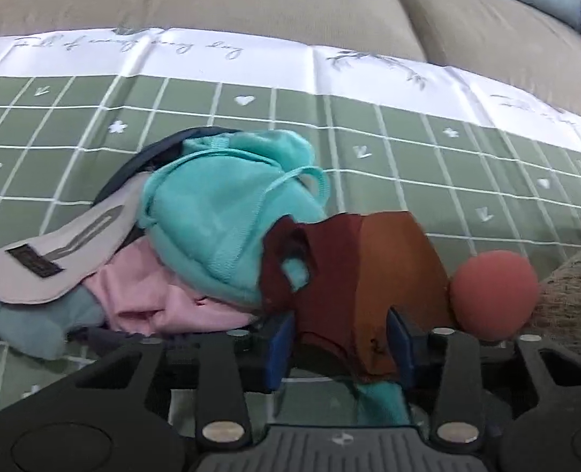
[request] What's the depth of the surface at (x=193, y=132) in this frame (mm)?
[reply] 240
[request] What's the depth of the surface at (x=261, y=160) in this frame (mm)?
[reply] 221
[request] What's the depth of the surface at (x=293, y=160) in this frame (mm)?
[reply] 224
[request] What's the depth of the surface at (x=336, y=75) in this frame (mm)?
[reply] 357
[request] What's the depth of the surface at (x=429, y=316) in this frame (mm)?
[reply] 195
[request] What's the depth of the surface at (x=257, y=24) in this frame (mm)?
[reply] 407
